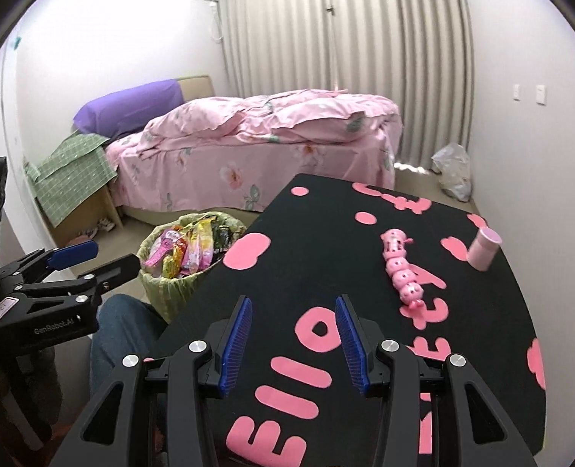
[request] Looking at this photo, what's the depth of point <432, 256>? In centimetres, please.
[reply] Approx. 35 centimeters
[request] Distance of point <110, 341> from the lens? In centimetres, please.
[reply] Approx. 26 centimeters
[request] Estimate the camera's range to point <434, 261>. In centimetres, please.
[reply] Approx. 34 centimeters
[request] distance from camera to point <411, 89>? In centimetres, please.
[reply] Approx. 168 centimeters
[request] How far is point <431, 305> from me, looking through this camera? In centimetres, please.
[reply] Approx. 27 centimeters
